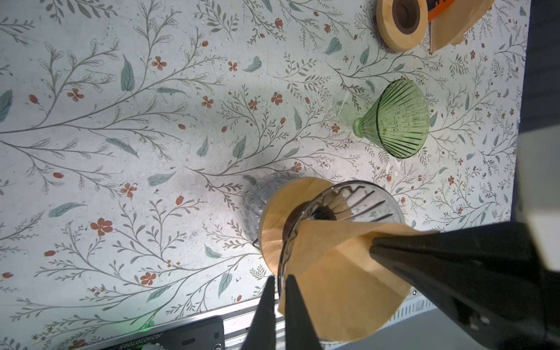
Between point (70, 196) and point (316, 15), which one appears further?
point (316, 15)

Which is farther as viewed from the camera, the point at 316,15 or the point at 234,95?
the point at 316,15

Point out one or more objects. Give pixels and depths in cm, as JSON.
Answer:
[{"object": "green dripper", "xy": [397, 121], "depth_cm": 30.1}]

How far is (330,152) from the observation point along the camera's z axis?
316mm

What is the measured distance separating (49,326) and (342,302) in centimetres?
31.1

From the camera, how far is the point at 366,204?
0.158 meters

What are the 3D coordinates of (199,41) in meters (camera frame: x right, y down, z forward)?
(-0.098, -0.151, 0.237)

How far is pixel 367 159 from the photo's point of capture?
13.50 inches

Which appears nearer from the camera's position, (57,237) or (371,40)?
(57,237)

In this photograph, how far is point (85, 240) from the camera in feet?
0.710

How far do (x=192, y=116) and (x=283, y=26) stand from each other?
6.69 inches

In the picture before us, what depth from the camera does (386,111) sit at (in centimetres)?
30.3

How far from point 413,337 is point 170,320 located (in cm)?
48.7

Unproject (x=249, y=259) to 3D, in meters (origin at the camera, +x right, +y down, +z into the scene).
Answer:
(-0.044, 0.113, 0.284)

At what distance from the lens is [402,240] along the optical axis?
0.137 meters

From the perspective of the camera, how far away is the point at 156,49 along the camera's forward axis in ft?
0.733

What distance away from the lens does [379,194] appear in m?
0.145

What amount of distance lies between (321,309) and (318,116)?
24.3 centimetres
